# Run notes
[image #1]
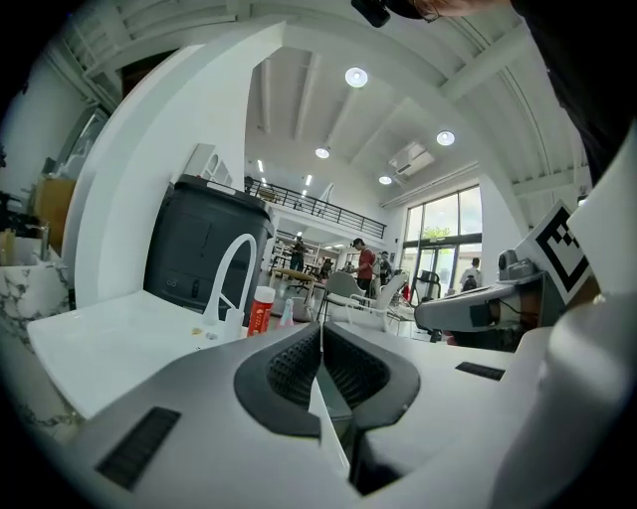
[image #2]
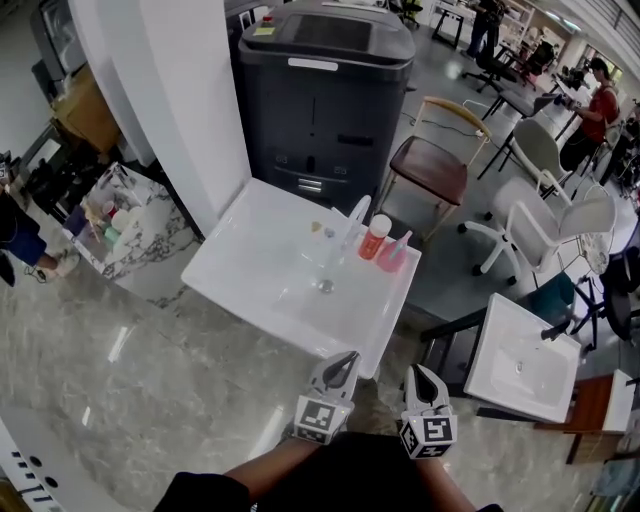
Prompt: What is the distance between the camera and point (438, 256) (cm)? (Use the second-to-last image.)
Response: Approx. 470.7 cm

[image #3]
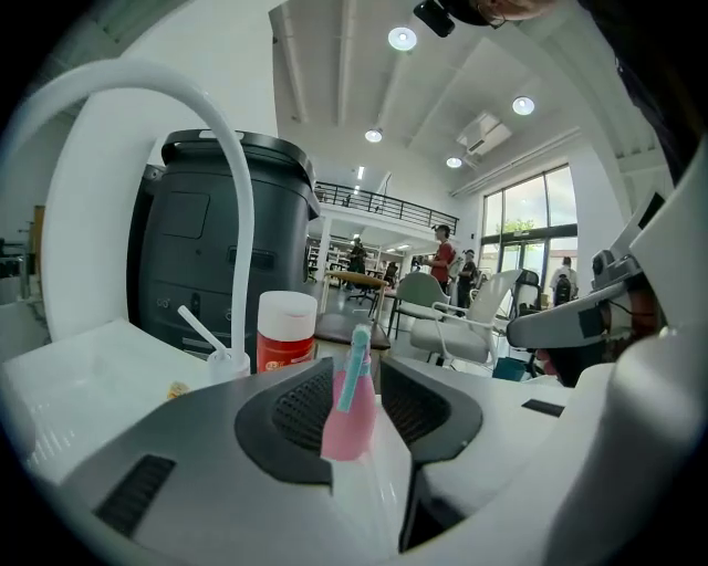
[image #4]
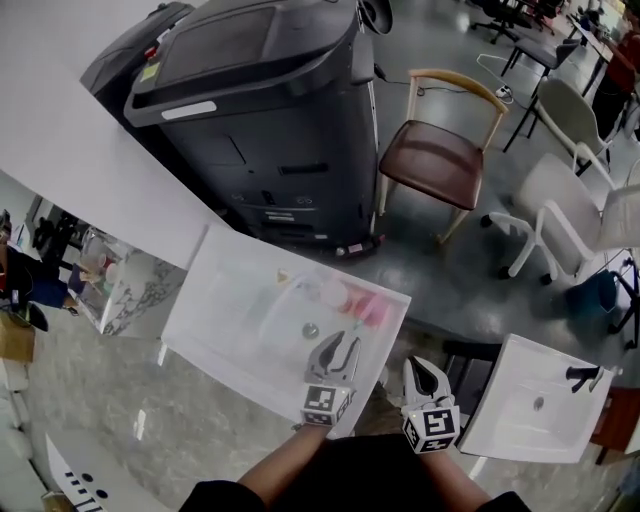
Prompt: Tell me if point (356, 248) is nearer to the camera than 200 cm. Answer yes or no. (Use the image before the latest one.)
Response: No

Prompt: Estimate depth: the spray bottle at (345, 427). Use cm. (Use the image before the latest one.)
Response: Approx. 16.5 cm

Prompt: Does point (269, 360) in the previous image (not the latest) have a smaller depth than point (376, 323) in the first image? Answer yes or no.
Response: Yes

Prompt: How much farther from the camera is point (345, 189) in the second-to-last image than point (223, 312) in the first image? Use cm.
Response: 483.9 cm

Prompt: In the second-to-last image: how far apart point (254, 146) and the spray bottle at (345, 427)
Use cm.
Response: Approx. 58.2 cm

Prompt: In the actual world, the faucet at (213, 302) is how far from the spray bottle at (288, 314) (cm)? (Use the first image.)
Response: Approx. 25.1 cm

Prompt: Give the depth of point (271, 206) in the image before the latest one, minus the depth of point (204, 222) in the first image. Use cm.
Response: -16.5 cm

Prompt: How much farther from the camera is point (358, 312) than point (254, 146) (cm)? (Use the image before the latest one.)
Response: Approx. 259.0 cm

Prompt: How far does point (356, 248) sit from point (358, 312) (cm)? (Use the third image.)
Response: Approx. 162.1 cm

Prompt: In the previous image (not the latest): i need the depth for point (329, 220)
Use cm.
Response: Approx. 542.6 cm

